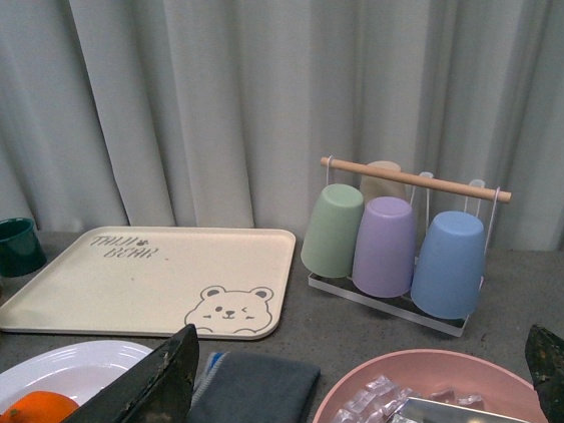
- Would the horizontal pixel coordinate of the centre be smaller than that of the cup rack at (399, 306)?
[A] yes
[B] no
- [A]
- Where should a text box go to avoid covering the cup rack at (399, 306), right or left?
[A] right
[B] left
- [B]
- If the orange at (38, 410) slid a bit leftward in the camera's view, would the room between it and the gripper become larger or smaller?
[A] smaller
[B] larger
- [B]
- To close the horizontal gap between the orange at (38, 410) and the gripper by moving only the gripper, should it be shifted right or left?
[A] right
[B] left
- [B]
